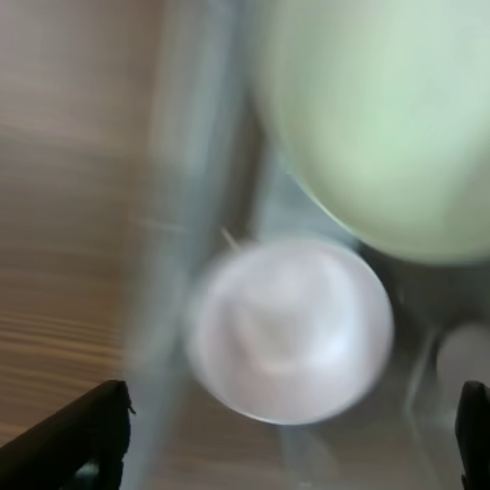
[INFO] end effector lateral offset to the white bowl at [290, 315] (cm; positive means right): -0.4
[INFO] tool tip to the white bowl at [290, 315] along axis (cm): 19.6
